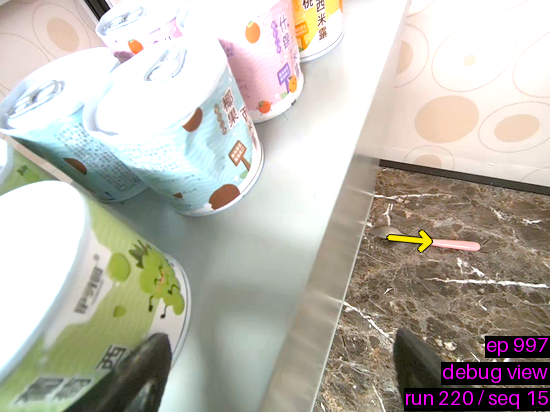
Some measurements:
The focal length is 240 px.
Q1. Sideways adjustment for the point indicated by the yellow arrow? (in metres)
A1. 0.28 meters right

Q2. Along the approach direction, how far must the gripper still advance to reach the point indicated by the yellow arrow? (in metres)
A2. ~0.31 meters

